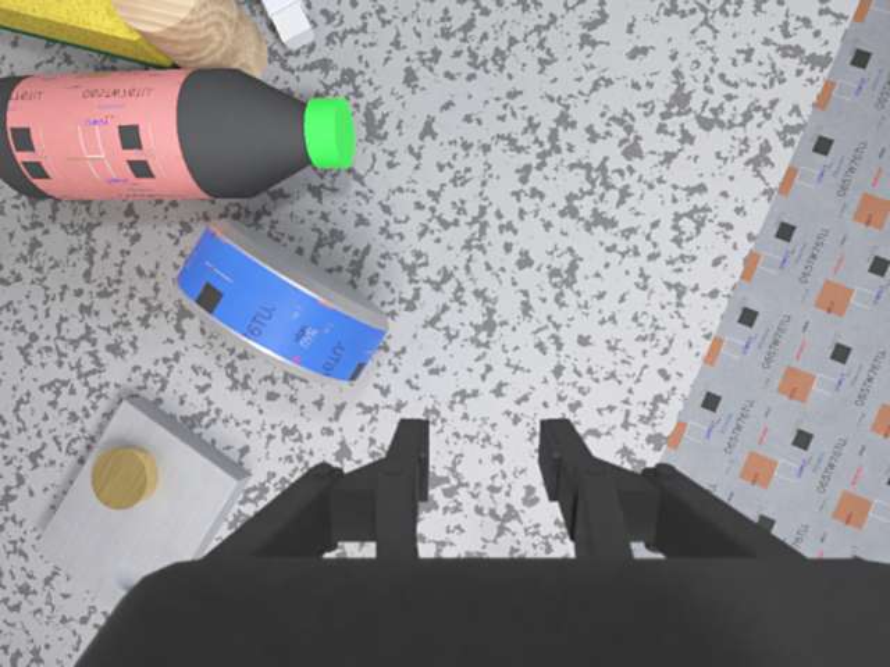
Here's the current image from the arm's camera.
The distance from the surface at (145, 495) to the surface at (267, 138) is 0.177 m.
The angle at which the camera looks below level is 82 degrees.
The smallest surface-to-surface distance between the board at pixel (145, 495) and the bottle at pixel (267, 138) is 0.098 m.
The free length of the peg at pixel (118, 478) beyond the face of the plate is 0.008 m.
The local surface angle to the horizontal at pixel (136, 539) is 0 degrees.
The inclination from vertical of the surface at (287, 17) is 89 degrees.
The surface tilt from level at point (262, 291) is 8 degrees.
